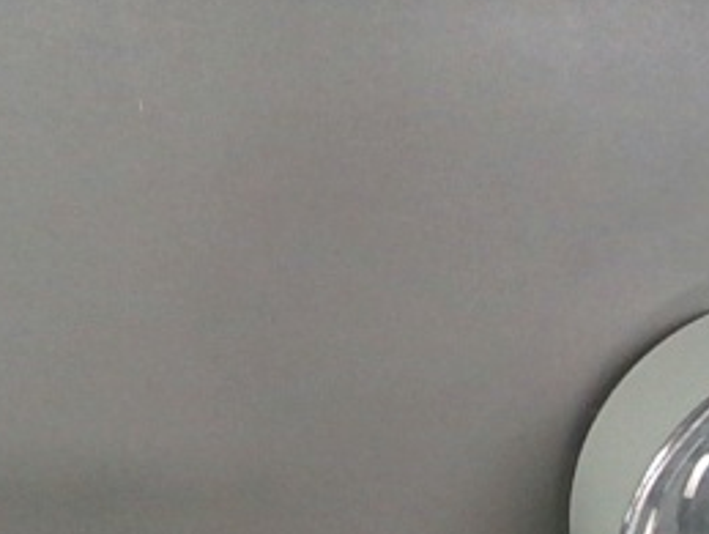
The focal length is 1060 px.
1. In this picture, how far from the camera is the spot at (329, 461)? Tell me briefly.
61.1cm or so.
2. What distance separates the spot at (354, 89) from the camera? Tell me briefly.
Roughly 58.9cm from the viewpoint.
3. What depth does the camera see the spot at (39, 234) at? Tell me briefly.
Looks like 60.2cm.
